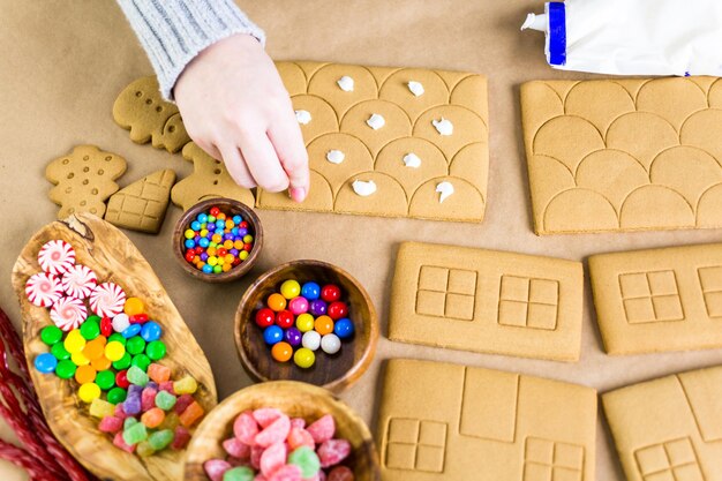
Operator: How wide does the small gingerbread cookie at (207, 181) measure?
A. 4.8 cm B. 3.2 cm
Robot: A.
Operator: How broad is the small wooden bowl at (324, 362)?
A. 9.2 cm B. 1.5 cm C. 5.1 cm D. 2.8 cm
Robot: A.
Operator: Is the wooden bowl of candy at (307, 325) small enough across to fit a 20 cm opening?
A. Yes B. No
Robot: A.
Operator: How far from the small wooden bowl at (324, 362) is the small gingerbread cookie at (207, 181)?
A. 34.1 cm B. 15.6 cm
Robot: B.
